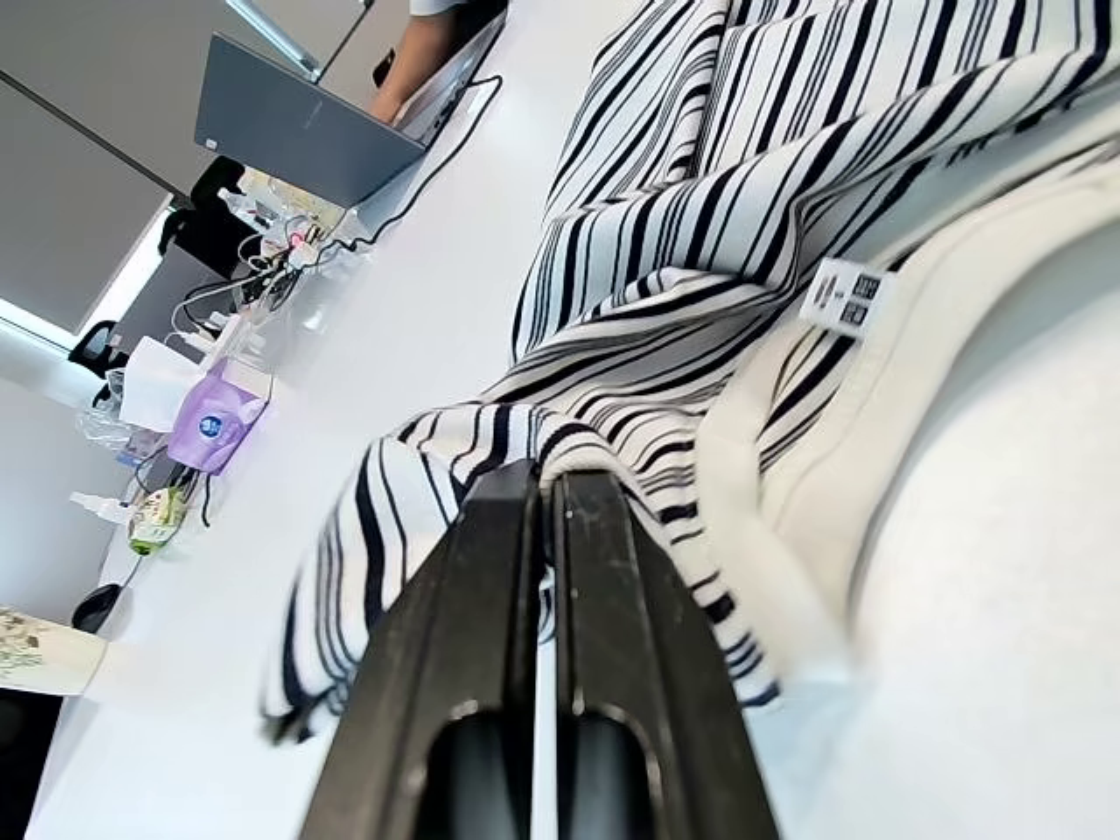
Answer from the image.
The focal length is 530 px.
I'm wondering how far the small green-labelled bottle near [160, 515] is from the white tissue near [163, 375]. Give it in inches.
That's roughly 7.1 in.
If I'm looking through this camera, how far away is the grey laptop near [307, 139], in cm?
About 74.4 cm.
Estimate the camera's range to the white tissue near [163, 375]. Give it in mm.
It's roughly 659 mm from the lens.
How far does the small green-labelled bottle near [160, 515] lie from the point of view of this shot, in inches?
Its depth is about 27.0 in.
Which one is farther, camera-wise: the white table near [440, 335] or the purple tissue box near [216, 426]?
Farther: the purple tissue box
